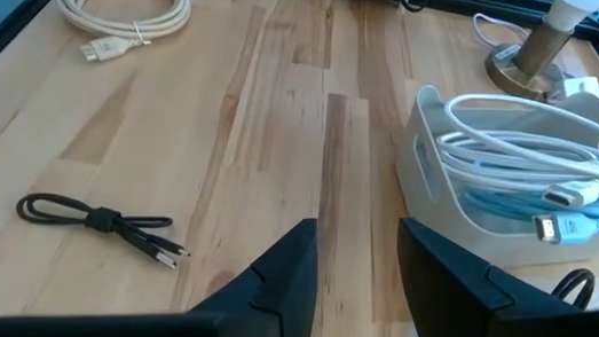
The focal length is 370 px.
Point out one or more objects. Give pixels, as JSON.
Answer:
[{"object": "black cable", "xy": [104, 220]}]

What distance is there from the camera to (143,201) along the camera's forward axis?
300 millimetres

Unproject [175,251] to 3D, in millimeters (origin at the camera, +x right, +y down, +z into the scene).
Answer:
(-84, 57, 262)

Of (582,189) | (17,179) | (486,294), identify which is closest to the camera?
(486,294)

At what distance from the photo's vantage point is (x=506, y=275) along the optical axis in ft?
0.22

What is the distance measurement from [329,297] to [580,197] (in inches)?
6.83

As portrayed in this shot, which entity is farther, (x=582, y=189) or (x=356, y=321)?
(x=356, y=321)

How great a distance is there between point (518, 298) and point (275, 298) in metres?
0.04

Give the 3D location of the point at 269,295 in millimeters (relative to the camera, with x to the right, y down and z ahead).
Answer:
(-5, 21, 63)

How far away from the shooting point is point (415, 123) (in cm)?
29.5

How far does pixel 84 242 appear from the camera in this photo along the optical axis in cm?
27.5

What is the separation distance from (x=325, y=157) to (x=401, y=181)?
0.07m

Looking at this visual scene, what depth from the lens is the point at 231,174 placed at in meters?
0.32

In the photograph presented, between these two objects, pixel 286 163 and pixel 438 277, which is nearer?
pixel 438 277

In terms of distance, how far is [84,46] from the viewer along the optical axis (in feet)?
1.26

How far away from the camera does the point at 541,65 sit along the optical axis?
43.2 centimetres

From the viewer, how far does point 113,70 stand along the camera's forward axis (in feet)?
1.25

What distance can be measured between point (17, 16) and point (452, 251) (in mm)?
496
